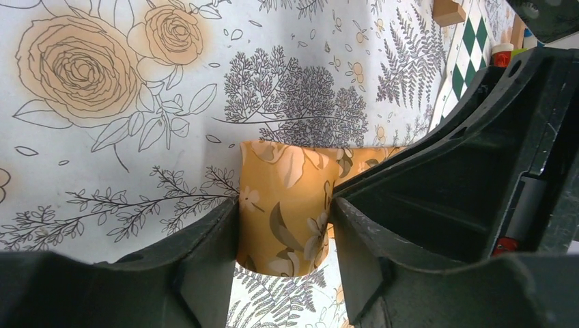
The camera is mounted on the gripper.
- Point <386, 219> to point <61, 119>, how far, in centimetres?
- roughly 14.9 cm
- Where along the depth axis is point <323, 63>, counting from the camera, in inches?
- I'd say 7.9 in.
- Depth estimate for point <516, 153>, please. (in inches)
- Close to 4.7 in.
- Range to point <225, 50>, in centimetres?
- Estimated at 15.2 cm.
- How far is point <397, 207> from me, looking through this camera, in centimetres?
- I'd estimate 14.8 cm.
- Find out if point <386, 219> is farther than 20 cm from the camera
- no
